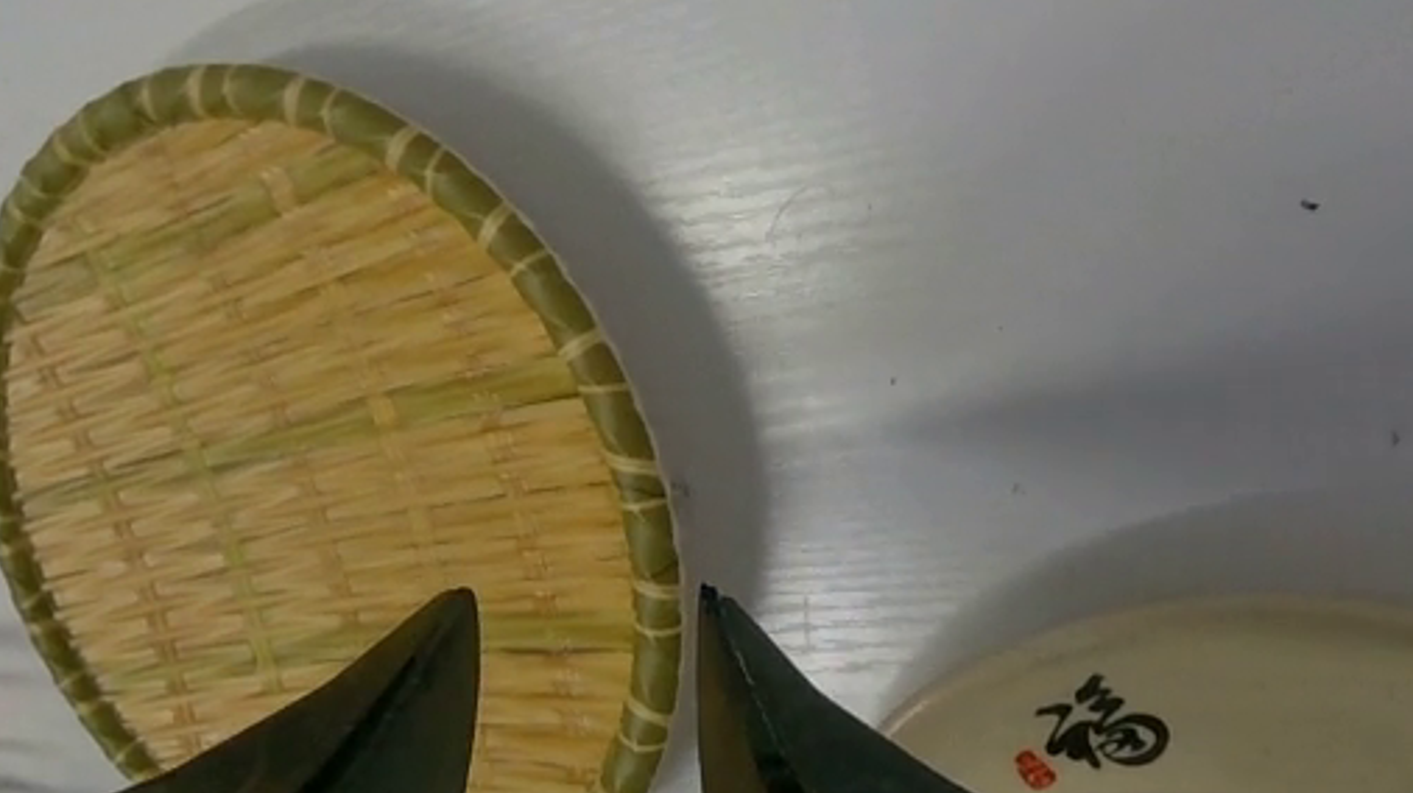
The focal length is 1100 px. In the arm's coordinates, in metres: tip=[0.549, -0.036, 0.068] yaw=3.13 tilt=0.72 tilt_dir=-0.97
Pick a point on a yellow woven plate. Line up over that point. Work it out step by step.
Yellow woven plate: pixel (294, 389)
Spot straight below the gripper: (681, 546)
Error right in the image ≈ -0.088 m
Error up in the image ≈ 0.015 m
Image right, in the arm's axes = (cos(yaw), sin(yaw)) = (cos(3.13), sin(3.13)) = (-1.000, 0.012)
Image up, in the arm's axes = (-sin(yaw), cos(yaw)) = (-0.012, -1.000)
Move = error right * image right + error up * image up = -0.088 * (-1.000, 0.012) + 0.015 * (-0.012, -1.000) = (0.088, -0.016) m
Goal = tip + move = (0.549, -0.036) + (0.088, -0.016) = (0.637, -0.052) m
Length of the move = sqrt(0.088^2 + (-0.016)^2) = 0.089 m
Lined up before moving (within 0.02 m)? 0.089 >= 0.02, so no
